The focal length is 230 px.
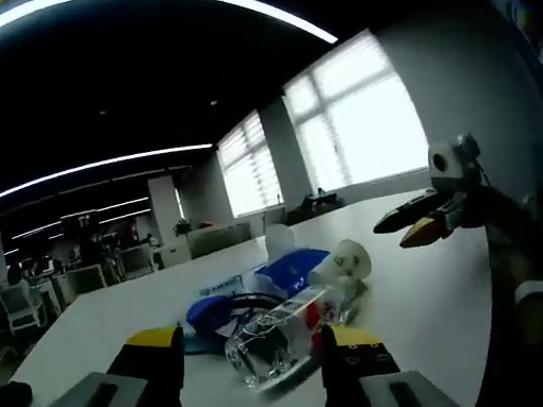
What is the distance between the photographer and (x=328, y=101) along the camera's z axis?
2676 millimetres

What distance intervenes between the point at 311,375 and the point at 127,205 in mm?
5370

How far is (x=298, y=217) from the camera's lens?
2686 millimetres

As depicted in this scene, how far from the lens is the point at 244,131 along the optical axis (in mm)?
4086

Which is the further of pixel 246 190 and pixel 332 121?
pixel 246 190

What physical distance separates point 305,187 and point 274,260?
9.352 ft

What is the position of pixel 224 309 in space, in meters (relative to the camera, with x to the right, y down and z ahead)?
(-0.071, 0.161, 0.310)

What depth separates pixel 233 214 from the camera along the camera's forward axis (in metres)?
4.736

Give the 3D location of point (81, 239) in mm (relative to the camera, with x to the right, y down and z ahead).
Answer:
(-2709, 461, 2338)

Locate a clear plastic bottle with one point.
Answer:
[289, 336]

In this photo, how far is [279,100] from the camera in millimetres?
3272

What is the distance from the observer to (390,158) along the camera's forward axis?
2192mm

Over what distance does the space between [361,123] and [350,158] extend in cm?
45.6

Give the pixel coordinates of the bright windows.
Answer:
(368, 122)

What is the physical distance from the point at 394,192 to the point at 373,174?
33.2 centimetres

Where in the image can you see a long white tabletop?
(422, 303)

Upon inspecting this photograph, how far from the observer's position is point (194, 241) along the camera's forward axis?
1.402 m

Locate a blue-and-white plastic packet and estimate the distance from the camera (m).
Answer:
(294, 270), 0.359 m

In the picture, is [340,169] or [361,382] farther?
[340,169]

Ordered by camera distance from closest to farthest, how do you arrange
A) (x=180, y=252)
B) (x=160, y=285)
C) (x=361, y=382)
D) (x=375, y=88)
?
1. (x=361, y=382)
2. (x=160, y=285)
3. (x=375, y=88)
4. (x=180, y=252)

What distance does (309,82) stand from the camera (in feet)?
9.342
